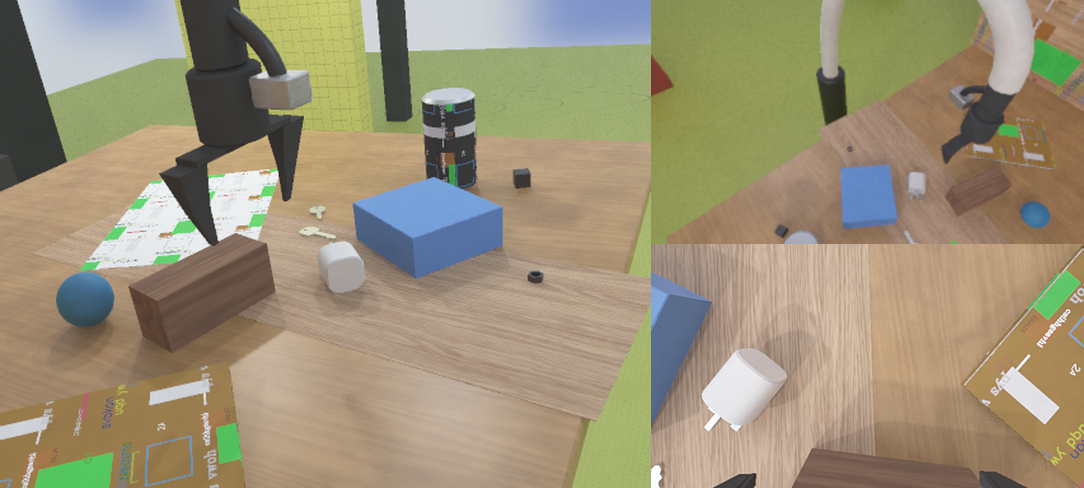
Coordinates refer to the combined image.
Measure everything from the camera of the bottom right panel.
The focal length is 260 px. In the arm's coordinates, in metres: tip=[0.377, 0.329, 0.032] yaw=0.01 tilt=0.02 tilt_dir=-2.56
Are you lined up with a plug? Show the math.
Plug: at (743, 388)
Where the gripper would land: (870, 403)
Gap right in the picture ≈ -0.084 m
Gap up in the picture ≈ 0.021 m
Picture right, in the arm's axes = (cos(yaw), sin(yaw)) = (cos(0.01), sin(0.01)) = (1.000, 0.010)
Picture up, in the arm's axes = (-sin(yaw), cos(yaw)) = (-0.010, 1.000)
Move = gap right · picture right + gap up · picture up = -0.084 · (1.000, 0.010) + 0.021 · (-0.010, 1.000) = (-0.084, 0.020) m
Target = tip + move = (0.377, 0.329) + (-0.084, 0.020) = (0.293, 0.349) m
Distance to move = √((-0.084)² + 0.020²) = 0.086 m
Lined up (within 0.02 m)? 0.086 ≥ 0.02, so no
